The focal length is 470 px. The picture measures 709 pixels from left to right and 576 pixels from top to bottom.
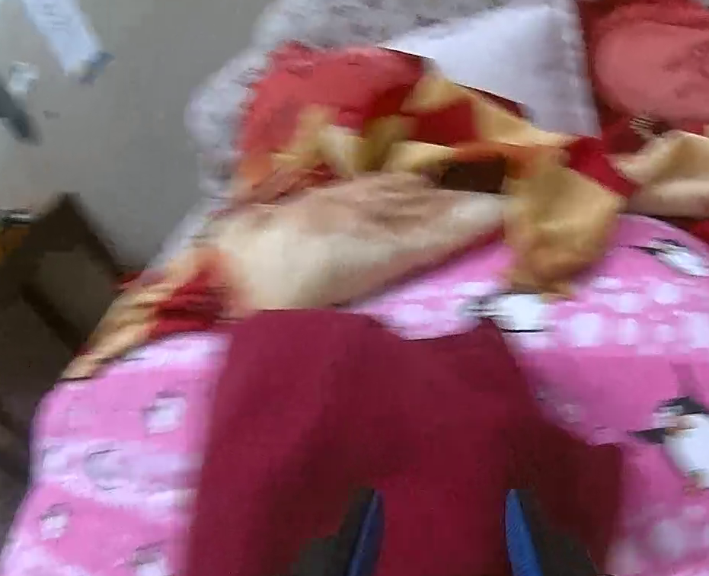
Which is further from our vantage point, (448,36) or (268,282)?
(448,36)

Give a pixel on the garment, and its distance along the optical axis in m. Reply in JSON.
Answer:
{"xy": [371, 417], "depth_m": 0.170}

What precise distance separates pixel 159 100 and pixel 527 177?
4.474ft

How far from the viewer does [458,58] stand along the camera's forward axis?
2.048ft

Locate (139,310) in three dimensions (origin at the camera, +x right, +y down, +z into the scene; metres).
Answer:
(-0.240, 0.015, 0.485)

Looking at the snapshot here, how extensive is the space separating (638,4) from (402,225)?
1.998 feet

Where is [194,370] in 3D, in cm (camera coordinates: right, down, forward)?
(-13.8, 6.4, 38.1)

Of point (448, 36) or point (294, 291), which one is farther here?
point (448, 36)

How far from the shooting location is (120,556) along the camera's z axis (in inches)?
13.00

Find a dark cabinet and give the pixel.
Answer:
[27, 293]

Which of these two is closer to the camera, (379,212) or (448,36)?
(379,212)

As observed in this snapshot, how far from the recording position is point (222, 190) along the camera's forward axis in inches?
40.93

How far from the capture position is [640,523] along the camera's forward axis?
15.7 centimetres

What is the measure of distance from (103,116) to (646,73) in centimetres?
156.3

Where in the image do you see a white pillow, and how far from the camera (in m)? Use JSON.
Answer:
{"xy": [515, 50], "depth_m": 0.592}

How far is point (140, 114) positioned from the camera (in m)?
1.355

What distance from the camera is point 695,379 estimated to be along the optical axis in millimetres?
173

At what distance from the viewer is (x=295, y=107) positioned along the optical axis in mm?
695

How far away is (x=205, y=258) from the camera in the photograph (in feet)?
1.537

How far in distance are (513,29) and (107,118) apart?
1.353 m
